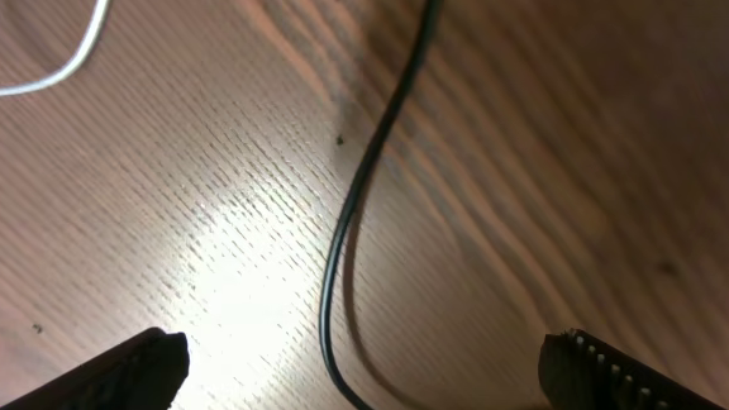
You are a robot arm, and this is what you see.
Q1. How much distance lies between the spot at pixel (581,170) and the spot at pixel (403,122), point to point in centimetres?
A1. approx. 7.3 centimeters

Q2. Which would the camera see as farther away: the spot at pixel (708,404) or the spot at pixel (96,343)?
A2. the spot at pixel (96,343)

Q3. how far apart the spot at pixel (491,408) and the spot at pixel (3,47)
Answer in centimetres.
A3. approx. 26.1 centimeters

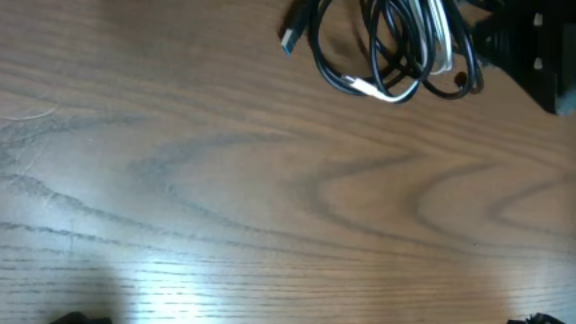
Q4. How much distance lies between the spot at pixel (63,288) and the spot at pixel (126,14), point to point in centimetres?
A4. approx. 18.0 centimeters

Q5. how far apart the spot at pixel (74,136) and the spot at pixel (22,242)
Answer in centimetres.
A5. approx. 7.4 centimeters

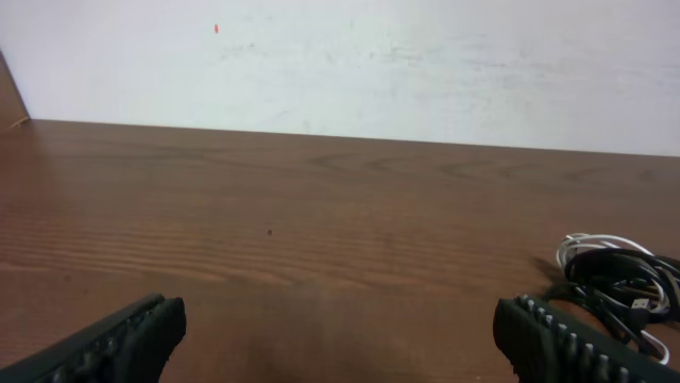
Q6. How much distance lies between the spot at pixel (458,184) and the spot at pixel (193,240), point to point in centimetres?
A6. approx. 35.6 centimeters

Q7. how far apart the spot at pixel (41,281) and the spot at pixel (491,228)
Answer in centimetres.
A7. approx. 46.1 centimeters

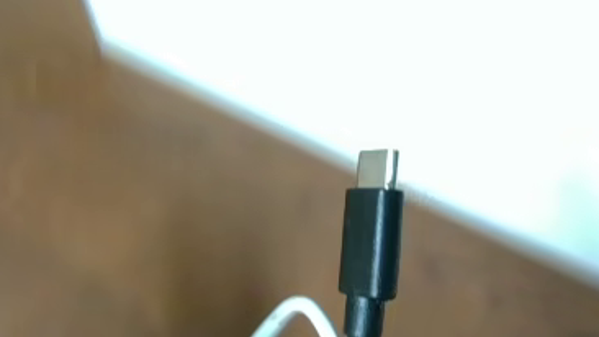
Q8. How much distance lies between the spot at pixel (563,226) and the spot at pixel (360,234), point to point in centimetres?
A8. approx. 59.9 centimeters

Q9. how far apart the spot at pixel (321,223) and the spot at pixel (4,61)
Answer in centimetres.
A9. approx. 57.8 centimeters

